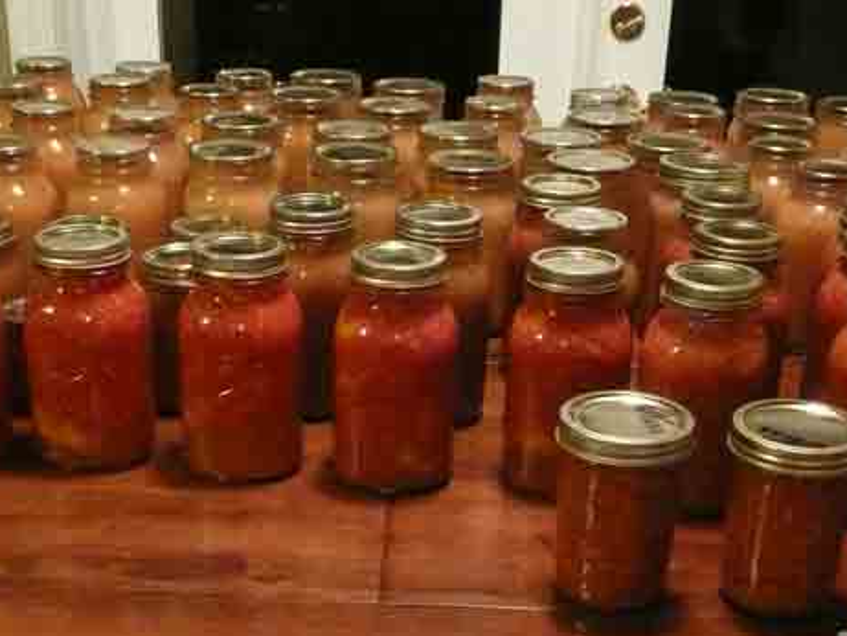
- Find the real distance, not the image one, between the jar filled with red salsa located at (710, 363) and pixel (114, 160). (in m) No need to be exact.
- approximately 0.6 m
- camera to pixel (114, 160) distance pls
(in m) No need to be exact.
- approximately 1.6 m
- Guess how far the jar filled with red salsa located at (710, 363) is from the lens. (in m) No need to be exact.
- approximately 1.4 m
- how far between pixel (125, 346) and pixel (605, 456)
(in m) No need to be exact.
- approximately 0.4 m
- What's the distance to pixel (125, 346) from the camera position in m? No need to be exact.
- approximately 1.4 m
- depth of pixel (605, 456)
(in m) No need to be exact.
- approximately 1.3 m
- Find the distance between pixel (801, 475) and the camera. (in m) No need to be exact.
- approximately 1.2 m
